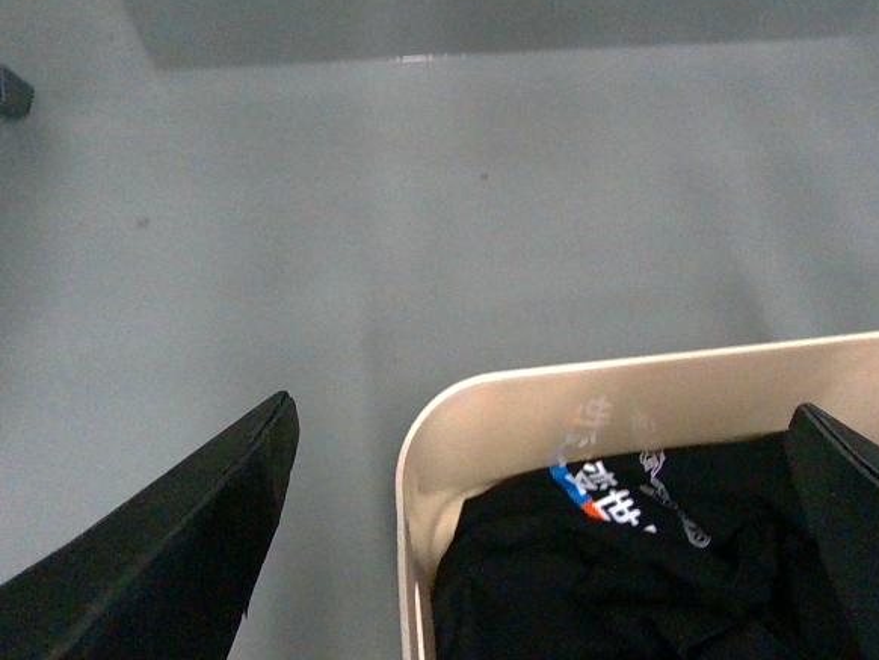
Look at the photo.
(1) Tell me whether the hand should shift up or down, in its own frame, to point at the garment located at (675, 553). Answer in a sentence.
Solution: To aim directly at the garment located at (675, 553), the end effector must shift, in its own frame, down.
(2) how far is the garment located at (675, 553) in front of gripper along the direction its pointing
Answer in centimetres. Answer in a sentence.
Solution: The fingertips would draw level with the garment located at (675, 553) after a forward move of 21.0 cm.
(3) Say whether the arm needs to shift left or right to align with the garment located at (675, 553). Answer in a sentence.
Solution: To grasp the garment located at (675, 553), the jaws have to slide right.
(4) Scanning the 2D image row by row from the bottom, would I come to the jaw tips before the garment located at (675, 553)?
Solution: No.
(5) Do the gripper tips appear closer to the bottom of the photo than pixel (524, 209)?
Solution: Yes.
